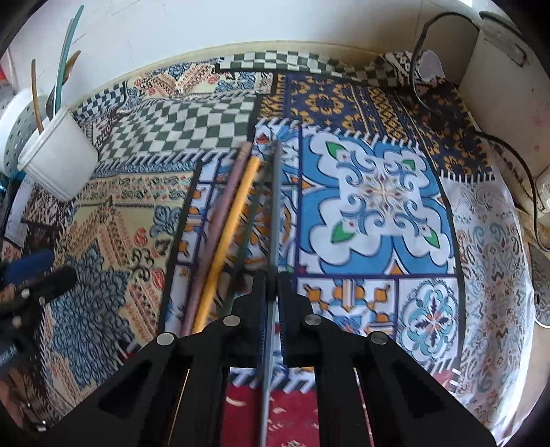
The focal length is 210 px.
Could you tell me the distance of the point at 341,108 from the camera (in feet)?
0.636

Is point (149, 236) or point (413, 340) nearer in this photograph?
point (413, 340)

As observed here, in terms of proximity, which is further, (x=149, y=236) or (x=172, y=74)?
(x=172, y=74)

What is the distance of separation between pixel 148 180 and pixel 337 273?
172 mm

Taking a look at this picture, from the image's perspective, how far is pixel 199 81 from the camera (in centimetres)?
22.6

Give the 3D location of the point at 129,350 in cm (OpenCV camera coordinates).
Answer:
(-9.9, 8.8, 10.7)

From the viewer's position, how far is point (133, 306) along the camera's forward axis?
12.2 cm

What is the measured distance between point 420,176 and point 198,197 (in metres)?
0.191

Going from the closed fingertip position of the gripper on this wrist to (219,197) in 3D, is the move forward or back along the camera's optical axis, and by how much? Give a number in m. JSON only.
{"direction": "forward", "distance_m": 0.024}

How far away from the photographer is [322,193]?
0.149 meters

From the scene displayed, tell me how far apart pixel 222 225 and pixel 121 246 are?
9.0 centimetres

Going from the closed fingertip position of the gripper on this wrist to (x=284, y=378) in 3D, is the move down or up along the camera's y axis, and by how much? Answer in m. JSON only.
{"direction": "down", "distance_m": 0.051}

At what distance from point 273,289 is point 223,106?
0.194 m

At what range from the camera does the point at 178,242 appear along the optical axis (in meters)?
0.141

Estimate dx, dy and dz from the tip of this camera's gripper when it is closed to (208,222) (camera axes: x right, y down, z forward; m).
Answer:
(-0.044, -0.040, 0.017)

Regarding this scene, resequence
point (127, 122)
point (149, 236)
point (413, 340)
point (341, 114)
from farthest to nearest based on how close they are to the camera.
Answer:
point (127, 122) > point (341, 114) > point (149, 236) > point (413, 340)

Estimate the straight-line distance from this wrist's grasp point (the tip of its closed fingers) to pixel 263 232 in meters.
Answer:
0.035

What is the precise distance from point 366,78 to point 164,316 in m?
0.354

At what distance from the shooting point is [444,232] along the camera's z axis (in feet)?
0.420

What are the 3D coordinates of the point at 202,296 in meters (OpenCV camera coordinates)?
(-0.041, 0.043, 0.122)

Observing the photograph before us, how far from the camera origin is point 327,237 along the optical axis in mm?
134

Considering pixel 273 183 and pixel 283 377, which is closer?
pixel 283 377

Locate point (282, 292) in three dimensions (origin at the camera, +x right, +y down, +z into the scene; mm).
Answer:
(6, 31, 97)

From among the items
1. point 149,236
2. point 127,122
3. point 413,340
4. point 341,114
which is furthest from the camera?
point 127,122

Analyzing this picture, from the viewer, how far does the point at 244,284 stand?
0.126 metres

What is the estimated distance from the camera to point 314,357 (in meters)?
0.065

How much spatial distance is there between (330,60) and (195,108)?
0.658 feet
